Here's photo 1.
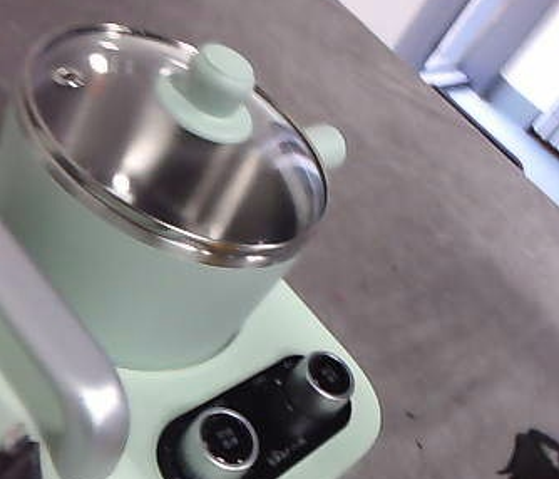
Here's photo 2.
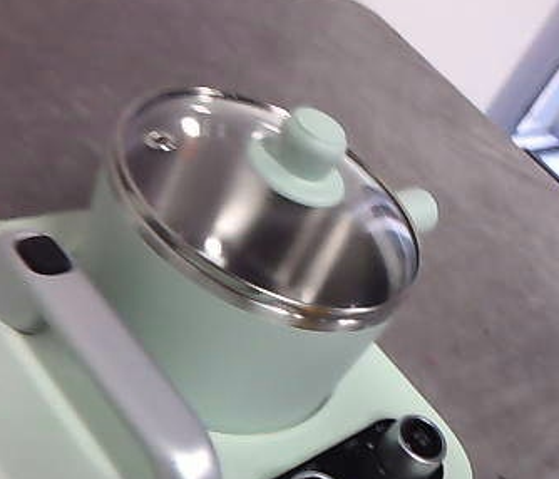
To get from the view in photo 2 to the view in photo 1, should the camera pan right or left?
right
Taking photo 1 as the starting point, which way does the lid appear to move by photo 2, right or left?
right
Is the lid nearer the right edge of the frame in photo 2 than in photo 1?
yes
